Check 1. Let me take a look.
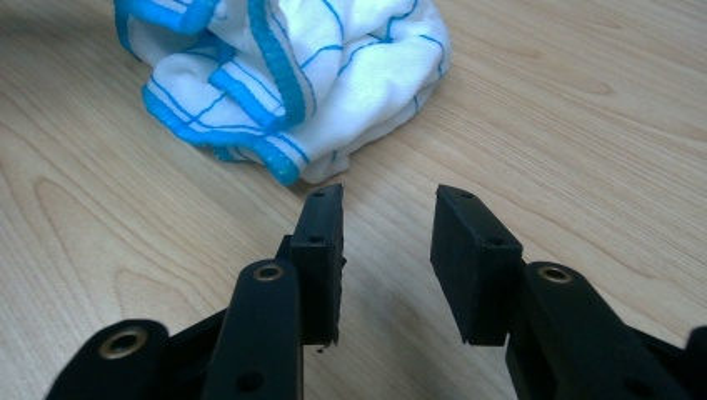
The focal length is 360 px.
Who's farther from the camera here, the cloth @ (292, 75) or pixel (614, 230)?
Pixel (614, 230) is the farther one.
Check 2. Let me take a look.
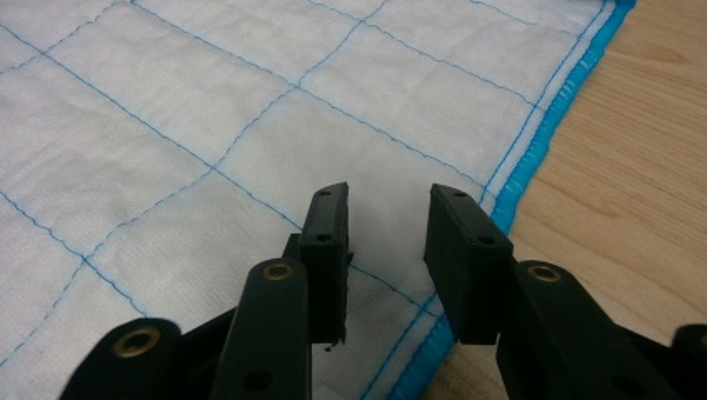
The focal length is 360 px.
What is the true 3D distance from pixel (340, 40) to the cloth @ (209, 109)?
I get 0.064 m.
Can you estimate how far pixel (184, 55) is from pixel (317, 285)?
That's roughly 0.130 m.
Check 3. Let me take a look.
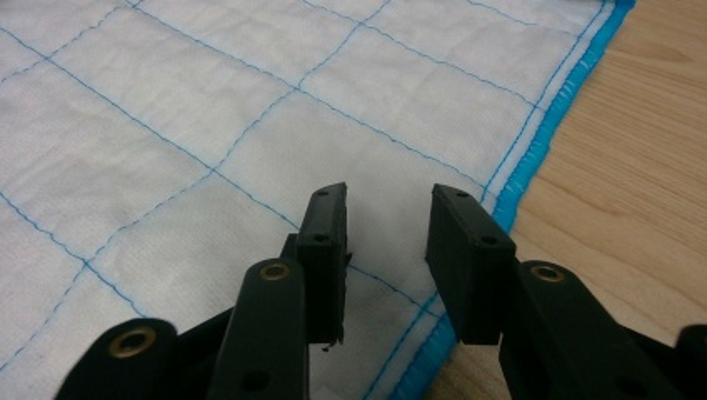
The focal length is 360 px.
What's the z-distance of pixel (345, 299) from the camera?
Pixel (345, 299) sits about 0.106 m away.
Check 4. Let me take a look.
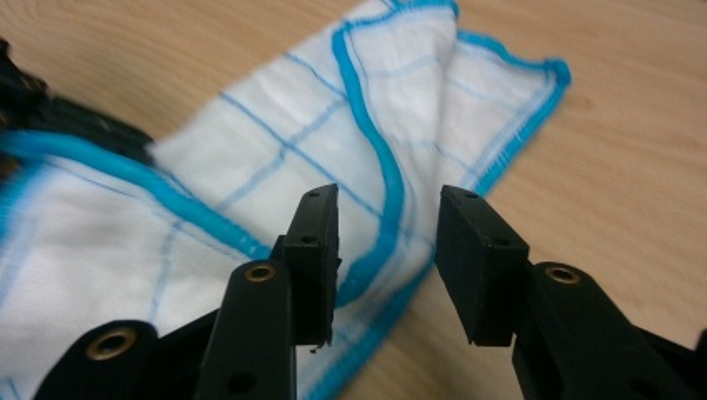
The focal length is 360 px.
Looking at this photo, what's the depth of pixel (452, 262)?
The camera is 0.083 m from pixel (452, 262).
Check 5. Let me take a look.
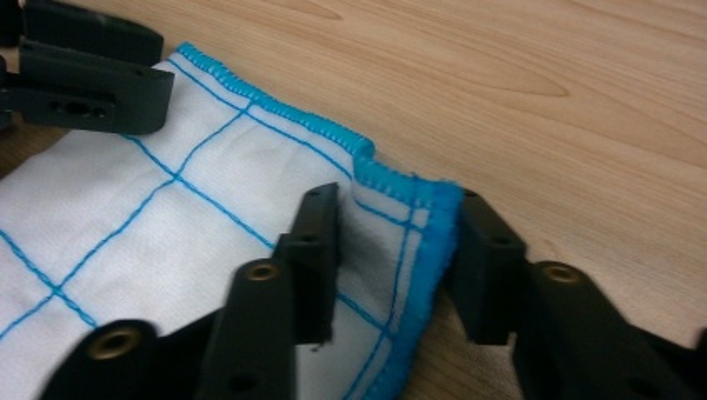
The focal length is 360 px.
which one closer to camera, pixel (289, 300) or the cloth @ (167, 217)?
Pretty sure it's pixel (289, 300).
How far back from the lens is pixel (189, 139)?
It's 0.115 m away.
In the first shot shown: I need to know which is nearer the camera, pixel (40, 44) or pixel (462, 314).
The closer one is pixel (462, 314).
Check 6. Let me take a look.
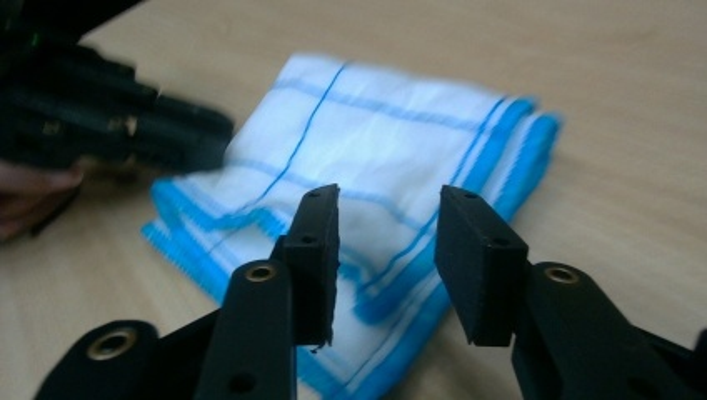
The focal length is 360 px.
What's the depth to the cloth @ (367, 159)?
It's roughly 0.154 m from the lens.
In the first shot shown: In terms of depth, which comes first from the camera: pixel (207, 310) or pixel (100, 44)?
That's pixel (207, 310).
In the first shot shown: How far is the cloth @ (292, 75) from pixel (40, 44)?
About 0.180 m, straight-line.
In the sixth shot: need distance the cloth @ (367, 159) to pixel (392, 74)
Straight line: 0.045 m.
